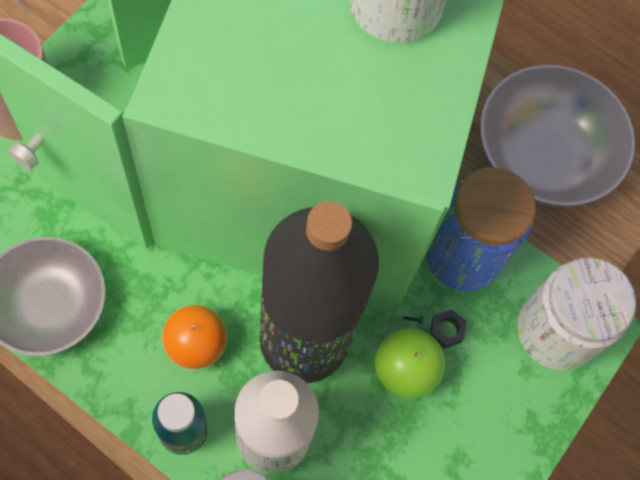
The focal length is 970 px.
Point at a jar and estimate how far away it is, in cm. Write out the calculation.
Position in the image: (576, 313)
Opposite edges: (544, 282), (608, 346)
Apparent size = √((608 − 544)² + (346 − 282)²) = 91 px
Actual size ≈ 7.9 cm
Depth = focal length × actual size / apparent size = 970 × 7.9 / 91 = 84.2 cm
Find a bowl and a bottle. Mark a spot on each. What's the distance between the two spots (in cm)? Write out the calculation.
Bowl: pixel (558, 134), depth ≈ 104.6 cm
Bottle: pixel (315, 289), depth ≈ 69.8 cm
Difference in the image plane ≈ 30.1 cm
Depth difference = 104.6 − 69.8 = 34.8 cm
Straight-line distance = √(difference in the image plane² + depth difference²) = √(30.1² + 34.8²) = 46.0 cm
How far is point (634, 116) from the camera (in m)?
1.795
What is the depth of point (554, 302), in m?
0.860
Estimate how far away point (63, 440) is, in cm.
151.6
